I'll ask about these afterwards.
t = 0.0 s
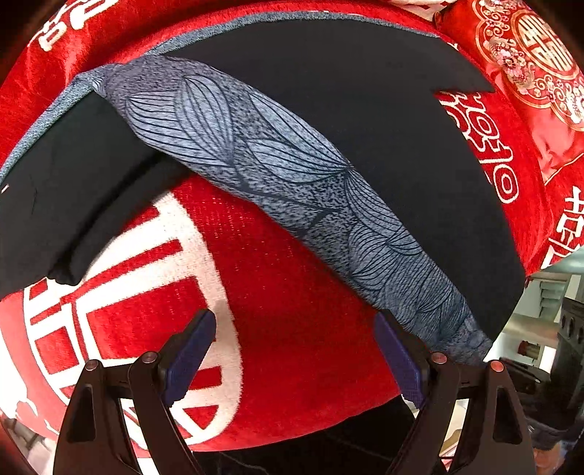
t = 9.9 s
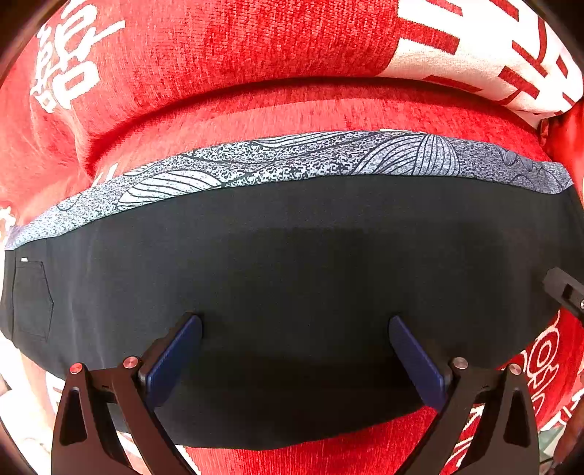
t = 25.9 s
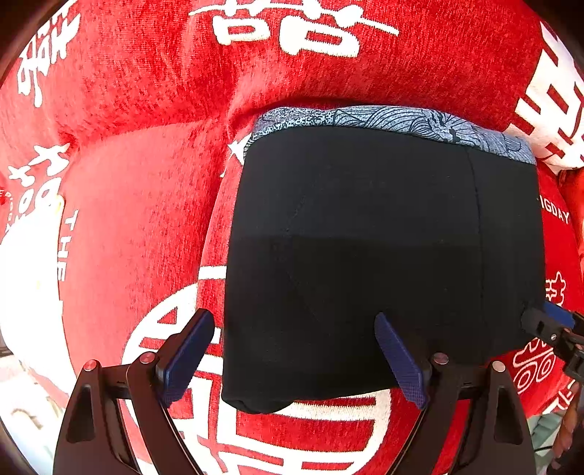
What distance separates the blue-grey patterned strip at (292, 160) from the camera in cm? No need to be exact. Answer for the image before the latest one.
The depth is 12 cm.
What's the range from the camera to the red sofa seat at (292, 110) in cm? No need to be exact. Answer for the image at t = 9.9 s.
That's 14 cm.
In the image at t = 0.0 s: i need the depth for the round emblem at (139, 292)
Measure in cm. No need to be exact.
About 11 cm.
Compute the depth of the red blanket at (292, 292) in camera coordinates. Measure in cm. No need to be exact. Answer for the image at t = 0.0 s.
Depth: 13 cm.
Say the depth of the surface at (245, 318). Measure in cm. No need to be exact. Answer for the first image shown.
Depth: 12 cm.
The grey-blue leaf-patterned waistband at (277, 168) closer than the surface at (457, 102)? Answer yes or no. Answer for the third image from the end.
yes
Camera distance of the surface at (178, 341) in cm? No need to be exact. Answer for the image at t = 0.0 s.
Maybe 9 cm.
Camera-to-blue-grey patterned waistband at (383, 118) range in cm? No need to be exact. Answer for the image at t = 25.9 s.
15 cm or so.
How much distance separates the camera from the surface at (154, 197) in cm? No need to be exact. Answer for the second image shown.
The depth is 13 cm.
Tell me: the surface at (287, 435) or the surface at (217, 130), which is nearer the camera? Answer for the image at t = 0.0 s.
The surface at (217, 130), it seems.
